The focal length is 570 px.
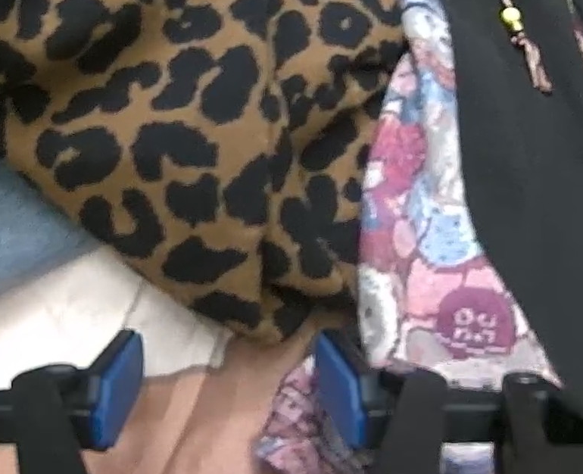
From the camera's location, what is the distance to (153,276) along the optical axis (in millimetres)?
159

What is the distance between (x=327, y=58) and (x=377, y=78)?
3.0 centimetres

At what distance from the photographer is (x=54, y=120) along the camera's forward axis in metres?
0.143

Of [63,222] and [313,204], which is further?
[313,204]

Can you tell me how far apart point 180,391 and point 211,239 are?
58mm

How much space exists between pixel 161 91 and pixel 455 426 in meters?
0.115

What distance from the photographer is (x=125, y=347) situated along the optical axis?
12.5cm

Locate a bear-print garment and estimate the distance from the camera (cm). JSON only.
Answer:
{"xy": [423, 207], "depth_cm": 18.3}

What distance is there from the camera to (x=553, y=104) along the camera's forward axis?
1.043 ft

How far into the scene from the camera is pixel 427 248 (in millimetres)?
179

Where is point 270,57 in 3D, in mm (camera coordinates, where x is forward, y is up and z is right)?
(164, 54, -6)

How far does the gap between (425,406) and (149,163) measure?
0.312 feet

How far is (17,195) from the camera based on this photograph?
154mm

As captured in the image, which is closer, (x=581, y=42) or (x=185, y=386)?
(x=185, y=386)

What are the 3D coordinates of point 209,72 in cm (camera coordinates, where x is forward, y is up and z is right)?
(15.2, 4.6, -2.3)

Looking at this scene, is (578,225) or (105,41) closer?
(105,41)

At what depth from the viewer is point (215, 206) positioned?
15.0 centimetres

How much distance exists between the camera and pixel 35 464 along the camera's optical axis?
6.7 cm
